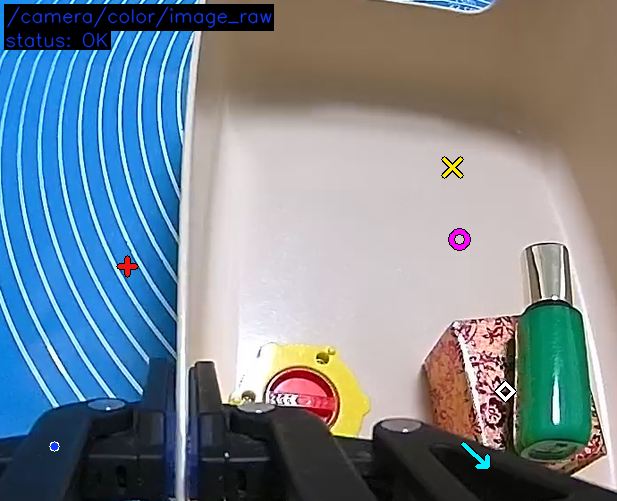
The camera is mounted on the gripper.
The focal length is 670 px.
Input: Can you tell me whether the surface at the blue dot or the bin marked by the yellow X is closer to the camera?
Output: The surface at the blue dot
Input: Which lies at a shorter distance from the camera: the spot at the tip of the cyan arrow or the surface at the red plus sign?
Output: The spot at the tip of the cyan arrow
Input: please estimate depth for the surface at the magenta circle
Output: Approx. 31.1 centimetres
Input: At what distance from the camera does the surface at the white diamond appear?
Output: Approx. 22.6 centimetres
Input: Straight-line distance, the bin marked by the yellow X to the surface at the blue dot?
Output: Approx. 28.4 centimetres
